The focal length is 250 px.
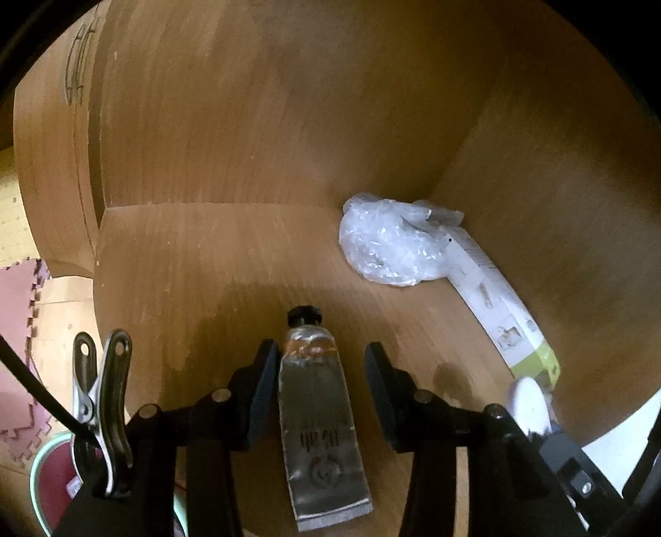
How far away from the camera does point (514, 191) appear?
21.3 cm

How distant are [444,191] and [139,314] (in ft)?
1.17

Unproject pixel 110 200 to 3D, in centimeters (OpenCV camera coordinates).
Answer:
(-17.6, -6.8, 15.2)

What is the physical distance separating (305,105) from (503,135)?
9.42 inches

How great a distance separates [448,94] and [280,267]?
258mm

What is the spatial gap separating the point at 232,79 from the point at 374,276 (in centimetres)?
18.6

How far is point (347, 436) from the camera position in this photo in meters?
0.09

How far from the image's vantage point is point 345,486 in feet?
0.24

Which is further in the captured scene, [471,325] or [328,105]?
[471,325]

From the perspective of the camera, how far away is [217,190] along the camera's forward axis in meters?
0.20

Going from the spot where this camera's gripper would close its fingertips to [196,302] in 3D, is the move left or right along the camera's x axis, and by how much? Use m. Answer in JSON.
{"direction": "left", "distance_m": 0.071}

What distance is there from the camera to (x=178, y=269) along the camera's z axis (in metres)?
0.15

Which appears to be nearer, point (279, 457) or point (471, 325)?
point (279, 457)

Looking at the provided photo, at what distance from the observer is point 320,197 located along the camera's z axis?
249 millimetres

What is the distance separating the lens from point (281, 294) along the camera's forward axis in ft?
0.54

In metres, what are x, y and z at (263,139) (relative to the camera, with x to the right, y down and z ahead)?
(-0.045, -0.115, 0.179)

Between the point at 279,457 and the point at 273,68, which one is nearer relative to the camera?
the point at 279,457

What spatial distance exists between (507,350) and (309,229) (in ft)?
0.75

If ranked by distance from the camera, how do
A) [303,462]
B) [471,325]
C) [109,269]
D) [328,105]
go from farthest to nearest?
[471,325]
[328,105]
[109,269]
[303,462]

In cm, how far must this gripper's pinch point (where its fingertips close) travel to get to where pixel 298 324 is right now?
1.6

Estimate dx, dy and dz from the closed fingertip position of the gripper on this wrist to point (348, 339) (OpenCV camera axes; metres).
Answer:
(0.020, 0.002, 0.026)

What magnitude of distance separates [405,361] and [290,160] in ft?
0.61

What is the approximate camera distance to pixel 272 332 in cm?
14.1

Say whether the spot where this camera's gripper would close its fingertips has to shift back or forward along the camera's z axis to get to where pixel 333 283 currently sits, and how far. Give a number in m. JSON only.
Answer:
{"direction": "forward", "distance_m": 0.057}

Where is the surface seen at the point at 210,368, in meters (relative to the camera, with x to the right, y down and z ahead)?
(-0.054, 0.044, 0.114)

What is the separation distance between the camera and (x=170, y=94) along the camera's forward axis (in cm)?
11.7

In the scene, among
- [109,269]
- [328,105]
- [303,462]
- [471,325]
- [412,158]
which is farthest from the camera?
[412,158]
